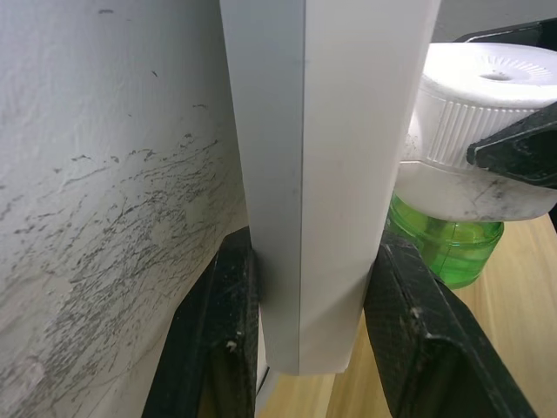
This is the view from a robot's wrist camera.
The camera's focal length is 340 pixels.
[request] Report the depth value at the point at x=76, y=91.
[reply] About 67 mm from the camera.
[request] I'm wondering how far the point at x=95, y=252 is from the point at x=131, y=60.
[reply] About 46 mm apart.
[request] Need depth of the point at x=131, y=60 from the camera.
[reply] 77 mm or so.
[request] From this vantage point, how far off is the point at x=130, y=134?
[reply] 81 mm, roughly.
[request] How far is the point at x=107, y=98 located from the point at x=130, y=134?
[reply] Just about 10 mm.
